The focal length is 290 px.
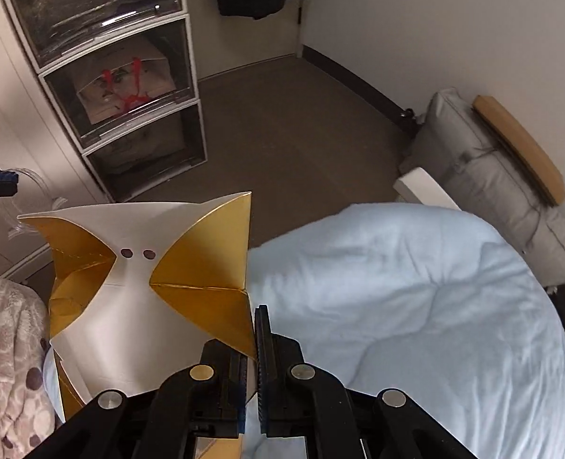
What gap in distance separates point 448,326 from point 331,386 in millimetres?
281

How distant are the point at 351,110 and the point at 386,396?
1387 mm

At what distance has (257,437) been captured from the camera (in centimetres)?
22.7

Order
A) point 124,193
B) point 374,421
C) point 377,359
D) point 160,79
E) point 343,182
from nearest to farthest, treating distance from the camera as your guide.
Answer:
1. point 374,421
2. point 377,359
3. point 160,79
4. point 124,193
5. point 343,182

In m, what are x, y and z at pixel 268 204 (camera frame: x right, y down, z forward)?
(-0.046, -0.083, 0.960)

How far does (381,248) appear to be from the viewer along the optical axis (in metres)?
0.333

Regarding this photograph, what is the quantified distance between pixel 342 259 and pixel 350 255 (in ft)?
0.035

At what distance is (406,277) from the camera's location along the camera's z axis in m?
0.320

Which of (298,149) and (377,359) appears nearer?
(377,359)

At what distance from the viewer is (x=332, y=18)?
1.155 metres

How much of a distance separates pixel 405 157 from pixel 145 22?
105.3 centimetres

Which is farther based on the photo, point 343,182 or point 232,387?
point 343,182

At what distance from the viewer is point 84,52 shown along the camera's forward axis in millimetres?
448

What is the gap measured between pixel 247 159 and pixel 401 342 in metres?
0.898

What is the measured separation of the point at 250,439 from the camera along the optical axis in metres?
0.225

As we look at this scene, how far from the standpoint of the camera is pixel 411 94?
1.096 m

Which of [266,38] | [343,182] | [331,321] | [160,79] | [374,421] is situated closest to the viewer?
[374,421]

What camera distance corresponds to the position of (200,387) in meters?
0.068

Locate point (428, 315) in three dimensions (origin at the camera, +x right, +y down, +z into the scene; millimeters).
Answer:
(171, 95, 296)

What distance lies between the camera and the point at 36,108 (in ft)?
1.386

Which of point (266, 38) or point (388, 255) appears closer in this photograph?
point (388, 255)

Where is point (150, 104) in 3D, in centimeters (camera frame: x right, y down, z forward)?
(-37.5, -37.6, 73.5)

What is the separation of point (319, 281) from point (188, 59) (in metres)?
0.681
